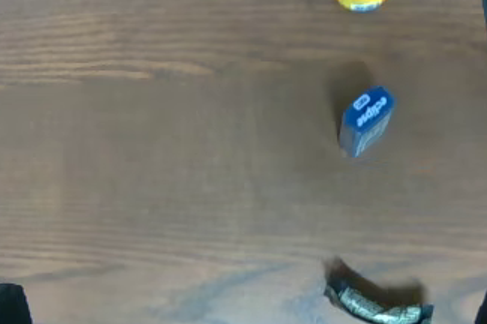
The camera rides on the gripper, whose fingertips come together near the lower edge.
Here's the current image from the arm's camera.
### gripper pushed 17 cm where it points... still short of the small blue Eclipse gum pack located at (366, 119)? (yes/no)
yes

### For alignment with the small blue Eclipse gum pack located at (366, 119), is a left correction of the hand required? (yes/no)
no

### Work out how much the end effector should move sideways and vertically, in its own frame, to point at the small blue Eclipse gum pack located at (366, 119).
right 8.7 cm, down 7.1 cm

